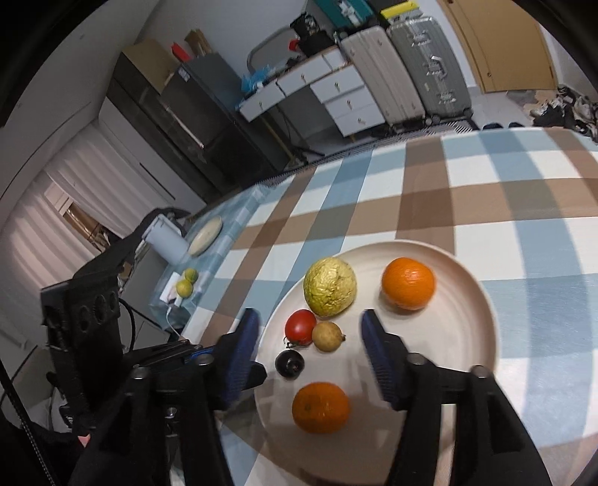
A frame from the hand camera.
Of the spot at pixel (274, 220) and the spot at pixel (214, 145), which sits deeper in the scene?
The spot at pixel (214, 145)
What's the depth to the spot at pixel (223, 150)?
2.25 meters
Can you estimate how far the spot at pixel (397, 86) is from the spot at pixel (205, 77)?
1.78 meters
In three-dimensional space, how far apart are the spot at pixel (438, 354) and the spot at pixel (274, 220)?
0.36 meters
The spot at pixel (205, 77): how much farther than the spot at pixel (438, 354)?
1.42 meters
